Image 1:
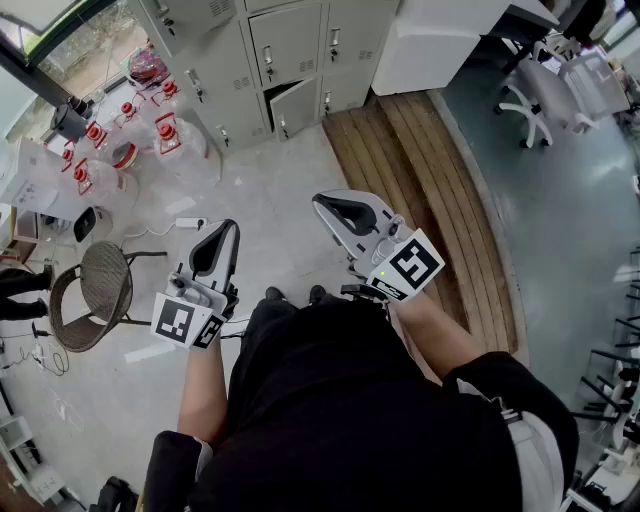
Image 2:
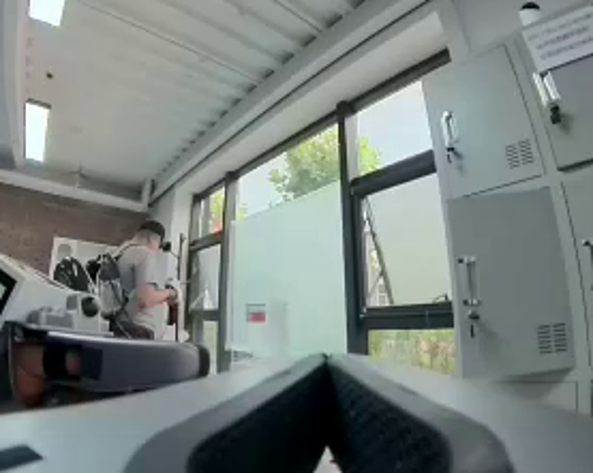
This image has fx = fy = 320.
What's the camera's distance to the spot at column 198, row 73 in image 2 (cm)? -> ~235 cm.
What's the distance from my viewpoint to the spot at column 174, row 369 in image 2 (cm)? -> ~20 cm.
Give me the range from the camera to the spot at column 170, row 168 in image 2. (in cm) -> ~384 cm.
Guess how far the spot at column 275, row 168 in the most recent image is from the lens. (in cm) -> ~291 cm.
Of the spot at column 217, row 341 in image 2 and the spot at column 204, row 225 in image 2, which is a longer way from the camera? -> The spot at column 204, row 225 in image 2.
